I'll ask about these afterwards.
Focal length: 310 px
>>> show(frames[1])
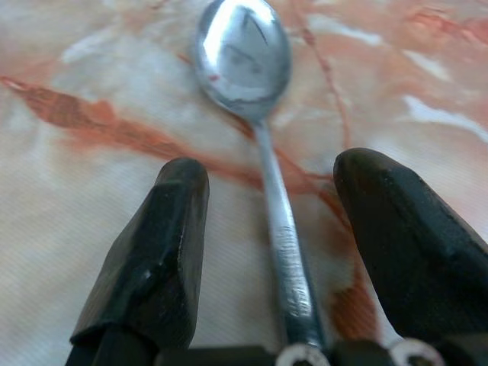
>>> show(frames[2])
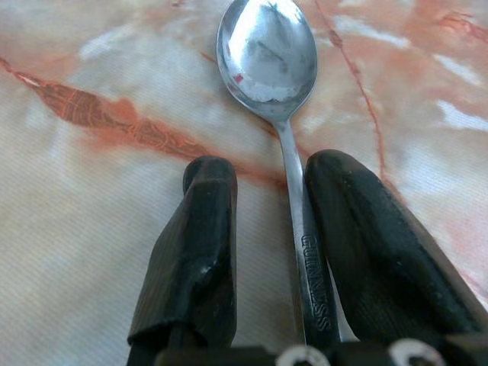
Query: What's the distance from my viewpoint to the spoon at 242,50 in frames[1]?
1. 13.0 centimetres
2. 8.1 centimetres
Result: 1. 13.0 centimetres
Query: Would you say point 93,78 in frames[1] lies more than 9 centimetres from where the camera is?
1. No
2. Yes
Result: 2. Yes
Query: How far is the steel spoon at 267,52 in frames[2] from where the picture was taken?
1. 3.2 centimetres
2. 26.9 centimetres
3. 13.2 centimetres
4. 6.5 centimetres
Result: 3. 13.2 centimetres
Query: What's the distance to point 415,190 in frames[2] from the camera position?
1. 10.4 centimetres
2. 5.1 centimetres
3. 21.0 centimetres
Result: 1. 10.4 centimetres
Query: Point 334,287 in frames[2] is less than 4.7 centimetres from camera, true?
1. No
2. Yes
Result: 1. No
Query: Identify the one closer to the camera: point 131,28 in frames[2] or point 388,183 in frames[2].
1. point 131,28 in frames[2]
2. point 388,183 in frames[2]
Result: 2. point 388,183 in frames[2]
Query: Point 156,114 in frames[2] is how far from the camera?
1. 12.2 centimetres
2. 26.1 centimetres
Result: 1. 12.2 centimetres
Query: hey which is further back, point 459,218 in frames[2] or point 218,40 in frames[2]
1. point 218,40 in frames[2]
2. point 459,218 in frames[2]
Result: 1. point 218,40 in frames[2]
